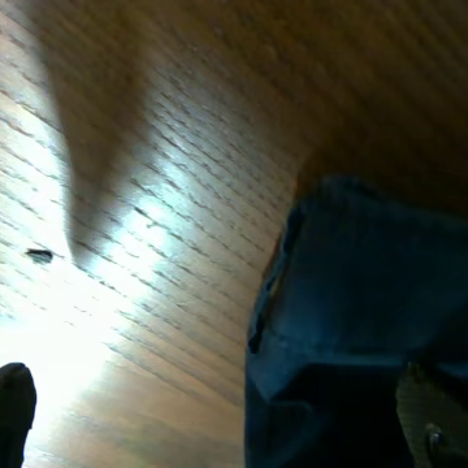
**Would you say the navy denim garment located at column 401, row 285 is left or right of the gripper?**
right

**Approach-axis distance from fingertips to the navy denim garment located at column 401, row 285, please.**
0.9 cm

